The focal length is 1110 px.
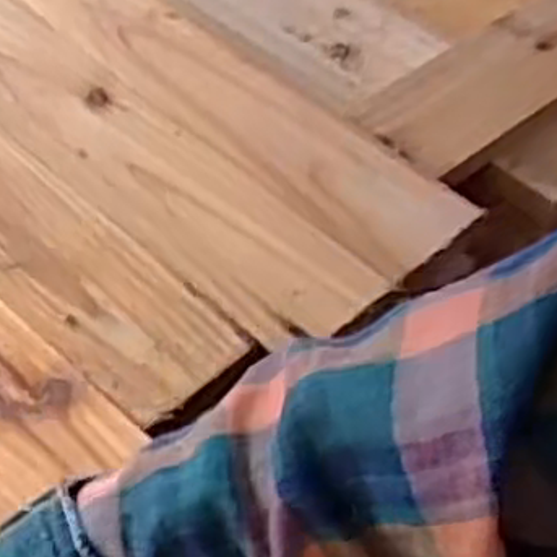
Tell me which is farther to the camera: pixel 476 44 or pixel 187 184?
pixel 476 44

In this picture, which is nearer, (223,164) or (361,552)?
(361,552)

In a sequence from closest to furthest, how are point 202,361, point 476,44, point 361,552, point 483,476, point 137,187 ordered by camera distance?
point 483,476, point 361,552, point 202,361, point 137,187, point 476,44

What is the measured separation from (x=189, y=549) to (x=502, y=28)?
482 millimetres

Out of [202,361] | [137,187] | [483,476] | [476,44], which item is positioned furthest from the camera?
[476,44]

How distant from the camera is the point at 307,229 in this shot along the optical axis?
55.7 cm

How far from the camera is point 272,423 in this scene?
13.94 inches

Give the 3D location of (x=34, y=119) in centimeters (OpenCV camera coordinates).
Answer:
(-13.0, -8.5, 59.2)

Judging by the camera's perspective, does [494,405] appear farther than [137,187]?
No

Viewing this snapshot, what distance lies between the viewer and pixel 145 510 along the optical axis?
347mm

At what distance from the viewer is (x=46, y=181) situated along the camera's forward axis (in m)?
0.562

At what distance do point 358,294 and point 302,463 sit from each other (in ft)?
0.694

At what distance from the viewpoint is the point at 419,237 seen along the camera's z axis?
1.834 ft

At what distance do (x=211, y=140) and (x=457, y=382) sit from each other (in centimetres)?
32.4

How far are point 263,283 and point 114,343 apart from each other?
0.079 m

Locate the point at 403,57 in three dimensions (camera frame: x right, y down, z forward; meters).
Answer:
(0.079, -0.140, 0.730)

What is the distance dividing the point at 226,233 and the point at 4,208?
11.1cm

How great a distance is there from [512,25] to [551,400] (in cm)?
47.2

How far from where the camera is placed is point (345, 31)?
2.439 ft

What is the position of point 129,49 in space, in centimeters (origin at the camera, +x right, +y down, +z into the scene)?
(-8.6, -13.2, 64.7)

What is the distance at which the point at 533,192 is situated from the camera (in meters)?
0.648

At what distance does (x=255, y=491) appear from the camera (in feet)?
1.127

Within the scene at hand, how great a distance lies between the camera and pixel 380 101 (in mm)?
661
